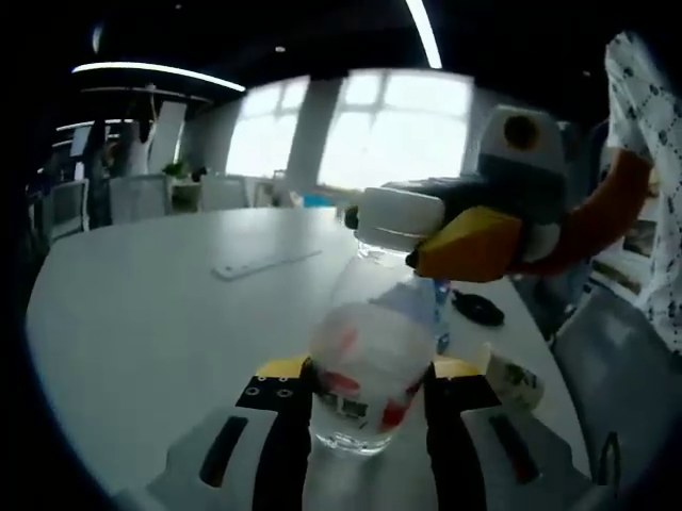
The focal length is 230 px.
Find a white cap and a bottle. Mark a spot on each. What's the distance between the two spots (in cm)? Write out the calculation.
White cap: pixel (396, 218), depth: about 7.8 cm
Bottle: pixel (373, 346), depth: about 8.3 cm
Gap across the image: about 4.8 cm
Depth gap = 8.3 - 7.8 = 0.5 cm
Straight-line distance = sqrt(gap across the image^2 + depth gap^2) = sqrt(4.8^2 + 0.5^2) = 4.8 cm
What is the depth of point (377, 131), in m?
2.457
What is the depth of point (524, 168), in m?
0.117
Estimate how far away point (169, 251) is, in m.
0.360
